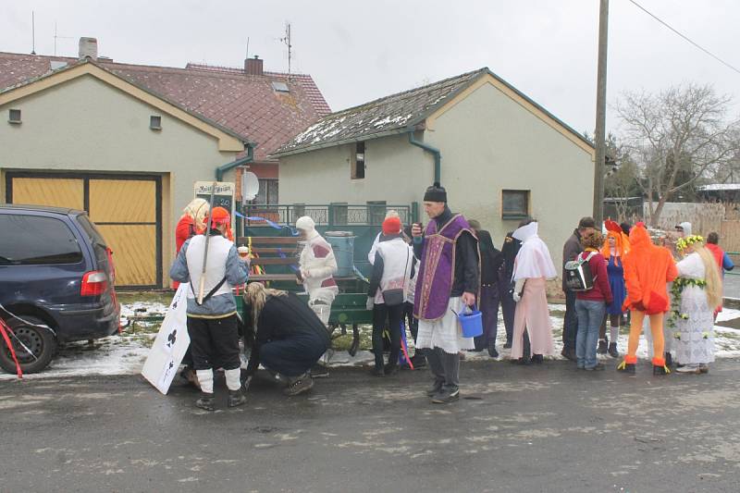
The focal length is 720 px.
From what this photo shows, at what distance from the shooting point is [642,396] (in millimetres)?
7234

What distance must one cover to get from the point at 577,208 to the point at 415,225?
834cm

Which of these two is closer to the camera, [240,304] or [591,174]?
[240,304]

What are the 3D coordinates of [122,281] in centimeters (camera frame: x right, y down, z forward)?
(-466, 66, 1359)

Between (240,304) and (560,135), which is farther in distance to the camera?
(560,135)

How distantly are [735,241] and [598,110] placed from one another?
1988cm

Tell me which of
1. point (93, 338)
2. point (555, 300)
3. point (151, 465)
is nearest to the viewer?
point (151, 465)

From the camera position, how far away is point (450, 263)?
22.1 feet

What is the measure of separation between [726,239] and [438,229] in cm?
2700

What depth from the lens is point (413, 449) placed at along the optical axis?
5.37 m

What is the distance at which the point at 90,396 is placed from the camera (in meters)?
6.79

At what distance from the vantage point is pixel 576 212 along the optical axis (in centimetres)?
1622

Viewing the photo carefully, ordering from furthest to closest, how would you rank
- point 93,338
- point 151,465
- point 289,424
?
point 93,338 → point 289,424 → point 151,465

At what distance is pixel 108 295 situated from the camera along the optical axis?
8031 mm

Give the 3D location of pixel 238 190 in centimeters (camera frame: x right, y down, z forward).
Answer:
(-327, -140, 1788)

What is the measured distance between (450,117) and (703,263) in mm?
7285

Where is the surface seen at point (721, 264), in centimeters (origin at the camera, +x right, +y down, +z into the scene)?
(524, 26, 1076)

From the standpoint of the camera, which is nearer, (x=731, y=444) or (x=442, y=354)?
(x=731, y=444)

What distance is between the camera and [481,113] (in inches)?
596

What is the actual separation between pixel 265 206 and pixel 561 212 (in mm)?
6797

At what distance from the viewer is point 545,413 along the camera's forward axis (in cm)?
647

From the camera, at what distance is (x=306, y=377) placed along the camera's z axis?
7086 mm

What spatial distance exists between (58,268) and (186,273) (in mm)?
2107
